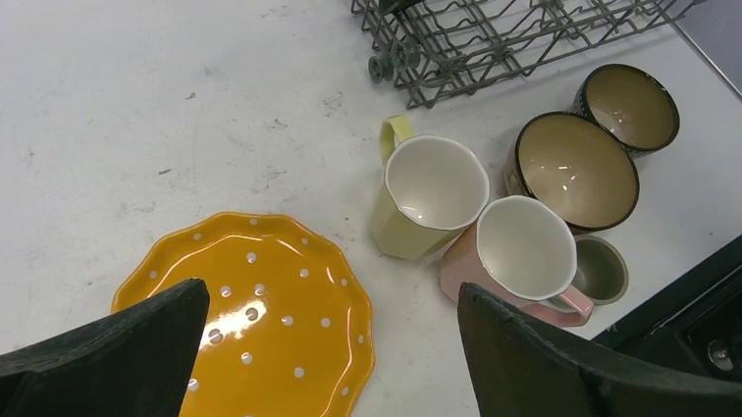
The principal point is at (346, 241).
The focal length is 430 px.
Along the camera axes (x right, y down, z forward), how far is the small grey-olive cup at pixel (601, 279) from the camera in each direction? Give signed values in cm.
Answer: (25.0, 3.7, 41.3)
